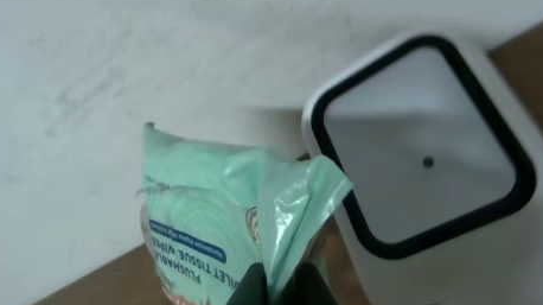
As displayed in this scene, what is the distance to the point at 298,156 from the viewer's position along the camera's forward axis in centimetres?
30.9

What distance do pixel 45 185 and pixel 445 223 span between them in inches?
11.69

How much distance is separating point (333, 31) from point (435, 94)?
3.49 inches

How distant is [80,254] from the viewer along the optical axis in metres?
0.40

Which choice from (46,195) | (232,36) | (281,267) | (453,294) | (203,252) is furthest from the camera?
(46,195)

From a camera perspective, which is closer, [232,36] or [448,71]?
[448,71]

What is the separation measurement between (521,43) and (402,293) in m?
0.18

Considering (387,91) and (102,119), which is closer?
(387,91)

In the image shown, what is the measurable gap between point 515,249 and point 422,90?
0.230ft

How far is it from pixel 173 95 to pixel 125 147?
0.07m

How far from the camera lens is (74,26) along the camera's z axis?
0.689ft

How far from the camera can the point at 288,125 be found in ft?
0.93

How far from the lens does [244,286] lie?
0.08 metres

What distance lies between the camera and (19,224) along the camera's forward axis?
1.146 feet

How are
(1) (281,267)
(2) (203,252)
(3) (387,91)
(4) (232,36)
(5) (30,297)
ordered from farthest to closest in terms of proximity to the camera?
(5) (30,297) → (4) (232,36) → (3) (387,91) → (2) (203,252) → (1) (281,267)

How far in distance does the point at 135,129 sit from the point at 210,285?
17.9 centimetres

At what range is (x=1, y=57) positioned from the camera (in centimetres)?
22.0

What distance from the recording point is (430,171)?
15.4 centimetres

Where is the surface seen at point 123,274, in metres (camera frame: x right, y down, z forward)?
(-0.143, 0.118, 0.374)

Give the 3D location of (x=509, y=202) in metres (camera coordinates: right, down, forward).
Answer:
(0.086, 0.018, 0.137)

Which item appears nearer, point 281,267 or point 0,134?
point 281,267

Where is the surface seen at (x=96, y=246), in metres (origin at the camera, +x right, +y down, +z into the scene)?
(-0.177, 0.095, 0.392)

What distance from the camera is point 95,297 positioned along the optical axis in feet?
1.26
